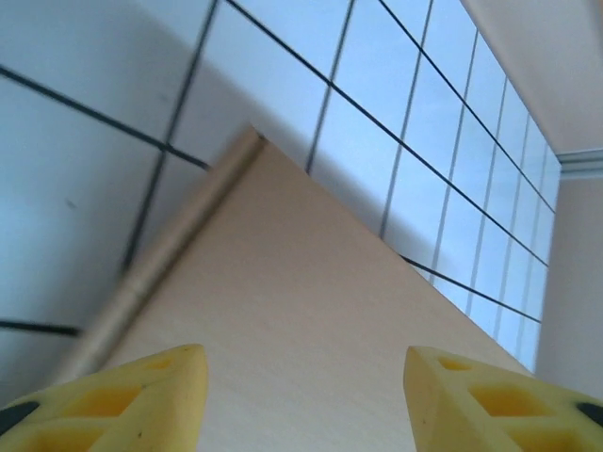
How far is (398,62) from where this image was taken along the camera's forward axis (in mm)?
337

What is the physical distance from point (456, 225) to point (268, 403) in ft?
1.039

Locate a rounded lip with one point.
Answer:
(180, 249)

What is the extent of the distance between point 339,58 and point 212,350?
0.230m

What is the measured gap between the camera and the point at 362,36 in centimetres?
30.3

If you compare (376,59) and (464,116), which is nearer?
(376,59)

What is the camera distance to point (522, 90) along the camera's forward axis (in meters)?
0.550

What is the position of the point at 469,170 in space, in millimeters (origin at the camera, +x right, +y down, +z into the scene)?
(202, -68, 440)

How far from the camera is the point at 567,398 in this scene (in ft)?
0.216

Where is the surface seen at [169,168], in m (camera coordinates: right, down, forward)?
(-0.071, -0.032, 0.201)

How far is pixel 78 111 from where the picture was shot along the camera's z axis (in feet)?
0.562

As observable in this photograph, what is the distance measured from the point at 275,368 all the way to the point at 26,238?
0.424ft

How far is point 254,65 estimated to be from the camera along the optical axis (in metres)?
0.235

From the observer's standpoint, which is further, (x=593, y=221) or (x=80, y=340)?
(x=593, y=221)

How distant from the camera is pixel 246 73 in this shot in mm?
231

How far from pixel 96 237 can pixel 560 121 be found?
73.2 cm

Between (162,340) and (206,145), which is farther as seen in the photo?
(206,145)

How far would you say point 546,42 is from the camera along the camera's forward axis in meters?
0.484
